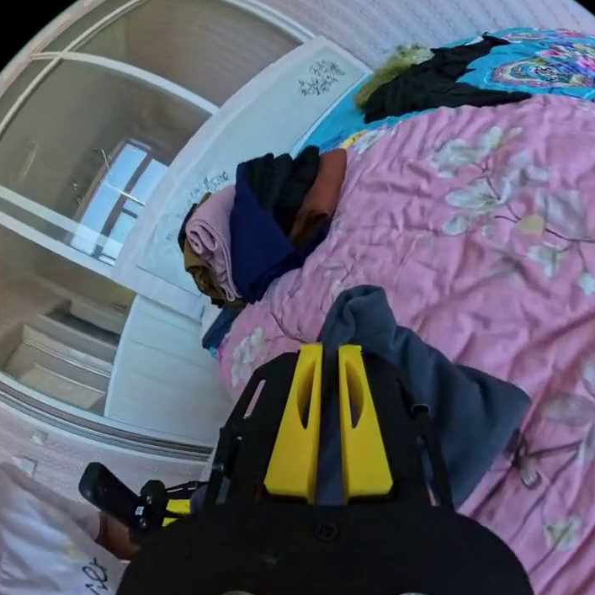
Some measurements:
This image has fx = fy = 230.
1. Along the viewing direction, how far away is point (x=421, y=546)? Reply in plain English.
The depth is 2.6 cm.
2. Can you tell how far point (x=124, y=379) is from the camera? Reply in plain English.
I'd estimate 103.9 cm.
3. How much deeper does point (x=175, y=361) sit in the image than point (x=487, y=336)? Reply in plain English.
100.1 cm, approximately.
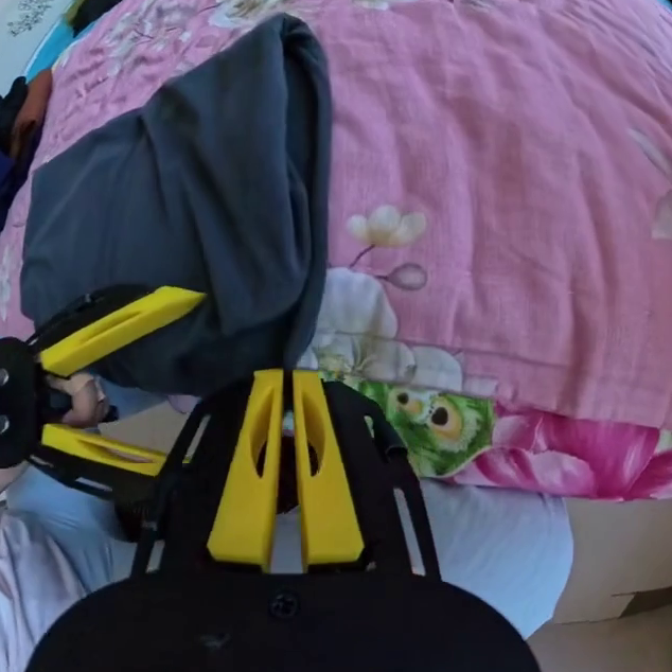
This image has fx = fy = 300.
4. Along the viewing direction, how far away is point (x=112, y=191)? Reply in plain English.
The depth is 21.0 cm.
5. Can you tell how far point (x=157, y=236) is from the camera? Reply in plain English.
I'd estimate 19.2 cm.
